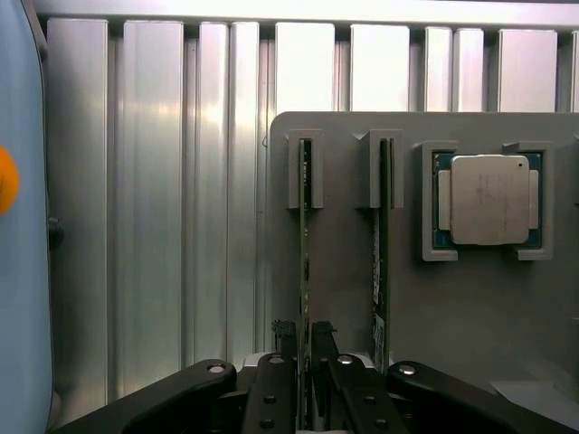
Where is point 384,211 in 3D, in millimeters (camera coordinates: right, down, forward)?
(43, -5, 160)

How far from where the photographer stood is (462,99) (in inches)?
7.44

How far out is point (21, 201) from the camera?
0.149m

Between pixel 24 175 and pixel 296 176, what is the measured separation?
0.380 feet

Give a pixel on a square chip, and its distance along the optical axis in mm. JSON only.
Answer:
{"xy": [488, 200], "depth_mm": 168}

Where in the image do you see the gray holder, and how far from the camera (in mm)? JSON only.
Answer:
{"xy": [344, 289], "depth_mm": 182}

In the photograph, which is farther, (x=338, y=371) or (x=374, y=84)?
(x=374, y=84)

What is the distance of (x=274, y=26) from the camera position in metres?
0.189

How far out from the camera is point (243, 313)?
0.191 m

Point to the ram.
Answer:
(305, 262)

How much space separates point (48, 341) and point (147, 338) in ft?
0.151

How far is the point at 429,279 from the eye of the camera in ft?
0.597

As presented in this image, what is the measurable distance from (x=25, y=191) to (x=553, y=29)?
273 mm

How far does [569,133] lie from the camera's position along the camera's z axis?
0.183 m

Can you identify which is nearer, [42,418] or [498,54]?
[42,418]

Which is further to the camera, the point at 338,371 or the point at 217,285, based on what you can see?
the point at 217,285

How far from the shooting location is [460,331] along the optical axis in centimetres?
18.4

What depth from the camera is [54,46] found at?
0.184 m

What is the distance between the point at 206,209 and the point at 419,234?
11.0 cm

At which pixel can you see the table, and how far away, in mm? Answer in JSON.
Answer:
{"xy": [155, 200], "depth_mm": 188}

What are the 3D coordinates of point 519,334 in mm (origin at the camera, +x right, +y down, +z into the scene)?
(121, 60, 185)
